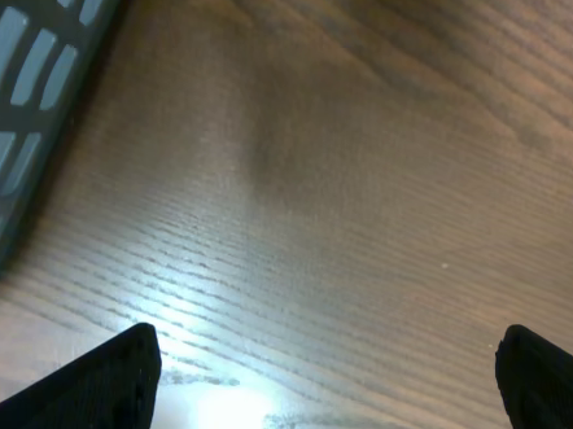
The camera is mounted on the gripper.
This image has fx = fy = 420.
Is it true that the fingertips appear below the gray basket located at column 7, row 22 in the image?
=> Yes.
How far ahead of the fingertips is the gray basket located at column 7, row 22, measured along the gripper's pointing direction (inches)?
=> 2.0 in ahead.
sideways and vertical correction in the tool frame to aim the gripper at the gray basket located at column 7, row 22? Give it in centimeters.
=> It's 8.6 cm to the left and 6.5 cm up in the gripper's frame.
